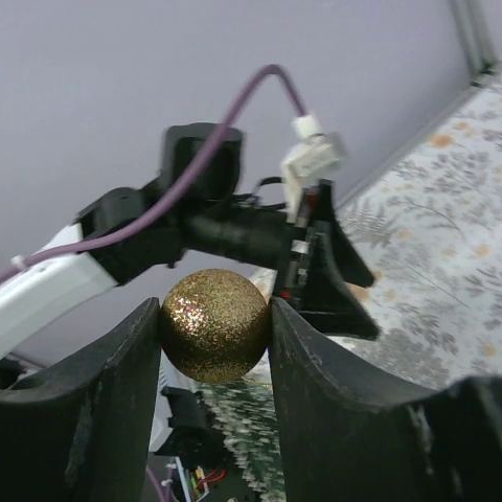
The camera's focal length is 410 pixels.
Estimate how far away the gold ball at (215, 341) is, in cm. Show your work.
Physical size: about 3.6 cm
Edges: (215, 269), (215, 382)
Size in the image = 382 - 269 = 113 px
Depth = focal length * physical size / size in the image = 410 * 3.6 / 113 = 13.1 cm
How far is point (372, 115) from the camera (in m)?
0.752
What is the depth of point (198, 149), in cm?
33.9
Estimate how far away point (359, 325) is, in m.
0.352
